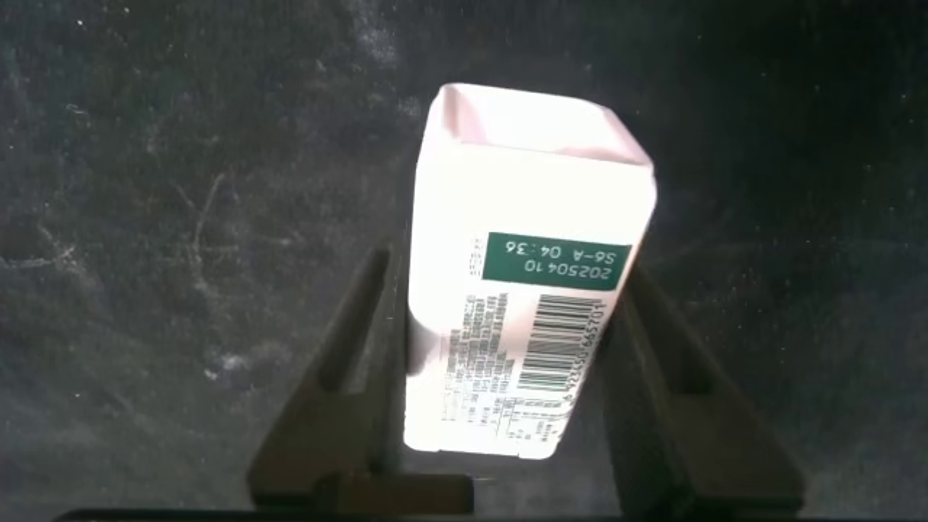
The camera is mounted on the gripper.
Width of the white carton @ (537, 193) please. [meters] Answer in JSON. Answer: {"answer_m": 0.044}
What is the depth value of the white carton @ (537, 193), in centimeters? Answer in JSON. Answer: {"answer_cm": 8.7}
